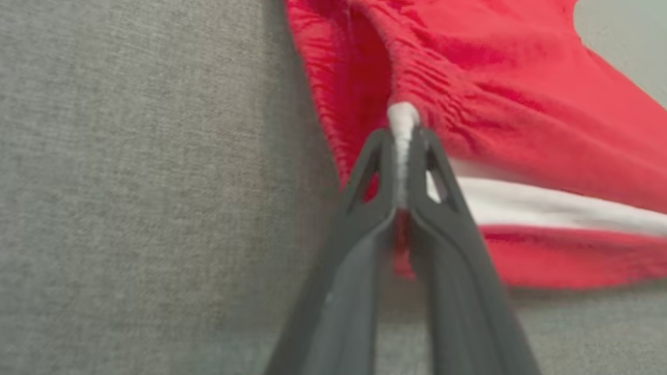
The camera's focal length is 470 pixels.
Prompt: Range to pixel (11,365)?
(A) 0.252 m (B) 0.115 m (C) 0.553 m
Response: (B) 0.115 m

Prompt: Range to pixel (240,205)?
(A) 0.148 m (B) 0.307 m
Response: (A) 0.148 m

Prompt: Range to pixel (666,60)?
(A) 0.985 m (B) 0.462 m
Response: (B) 0.462 m

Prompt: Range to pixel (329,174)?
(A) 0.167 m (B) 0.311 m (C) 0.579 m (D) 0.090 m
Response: (A) 0.167 m

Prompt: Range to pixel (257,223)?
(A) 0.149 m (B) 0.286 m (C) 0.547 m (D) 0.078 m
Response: (A) 0.149 m

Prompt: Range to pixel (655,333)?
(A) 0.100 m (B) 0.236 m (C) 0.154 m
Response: (B) 0.236 m

